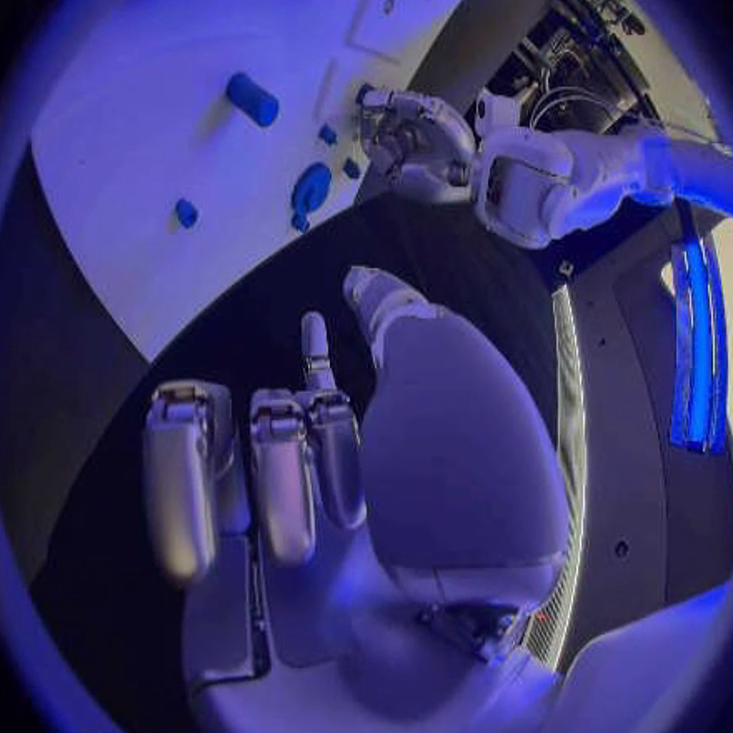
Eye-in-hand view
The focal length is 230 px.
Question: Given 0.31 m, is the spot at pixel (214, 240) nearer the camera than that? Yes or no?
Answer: yes

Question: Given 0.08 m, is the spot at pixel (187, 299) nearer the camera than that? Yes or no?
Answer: no

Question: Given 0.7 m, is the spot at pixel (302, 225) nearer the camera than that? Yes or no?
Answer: yes

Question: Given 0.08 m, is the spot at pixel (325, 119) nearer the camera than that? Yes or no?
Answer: no

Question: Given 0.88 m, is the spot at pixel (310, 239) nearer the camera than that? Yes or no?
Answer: yes

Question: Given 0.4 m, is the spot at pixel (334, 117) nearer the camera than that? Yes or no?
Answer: yes

